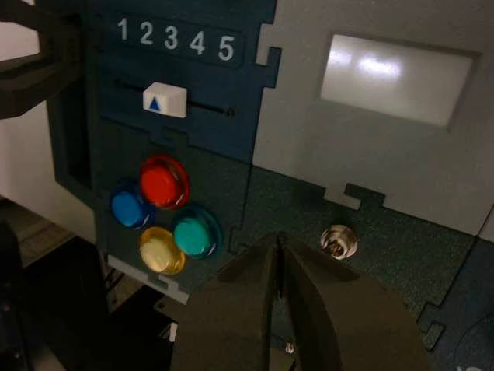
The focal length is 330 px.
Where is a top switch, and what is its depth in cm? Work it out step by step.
Position in the image: (339, 242)
Edges: (326, 227), (353, 254)
Span in pixels = √((353 - 326)² + (254 - 227)²) = 38 px
Real span ≈ 1.7 cm
Distance = focal length × real span / span in pixels = 330 × 1.7 / 38 = 14.8 cm
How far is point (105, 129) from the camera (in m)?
0.19
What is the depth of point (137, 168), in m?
0.19
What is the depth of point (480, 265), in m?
0.13
